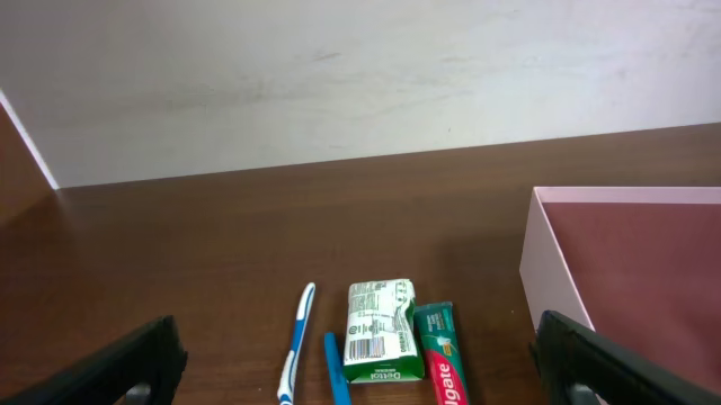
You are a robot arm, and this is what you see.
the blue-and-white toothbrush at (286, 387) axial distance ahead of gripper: 102 mm
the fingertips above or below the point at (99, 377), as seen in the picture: above
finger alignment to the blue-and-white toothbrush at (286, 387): left: 52 mm, then down: 157 mm
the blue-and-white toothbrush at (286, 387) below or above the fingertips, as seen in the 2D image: below
